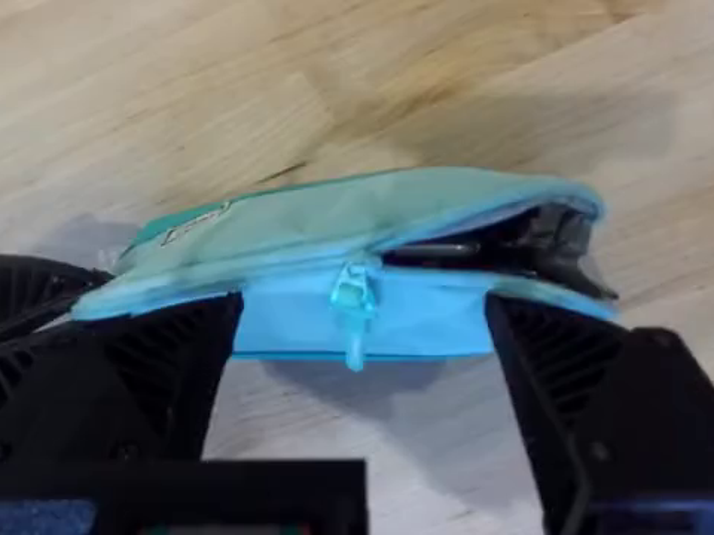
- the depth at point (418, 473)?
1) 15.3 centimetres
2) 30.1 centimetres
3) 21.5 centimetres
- 2
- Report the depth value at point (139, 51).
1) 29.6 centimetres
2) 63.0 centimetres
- 1
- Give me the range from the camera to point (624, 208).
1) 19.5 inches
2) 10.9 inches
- 2
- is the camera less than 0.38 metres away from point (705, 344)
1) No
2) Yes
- 2
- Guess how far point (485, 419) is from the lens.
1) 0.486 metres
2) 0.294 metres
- 2
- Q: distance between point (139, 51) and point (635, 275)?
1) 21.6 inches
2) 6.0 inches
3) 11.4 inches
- 3
